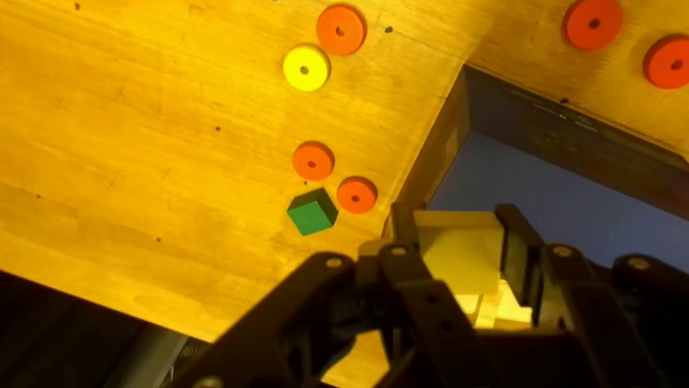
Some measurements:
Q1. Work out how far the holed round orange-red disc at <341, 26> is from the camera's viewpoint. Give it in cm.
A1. 32.2

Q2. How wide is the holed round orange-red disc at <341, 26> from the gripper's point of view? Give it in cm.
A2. 3.6

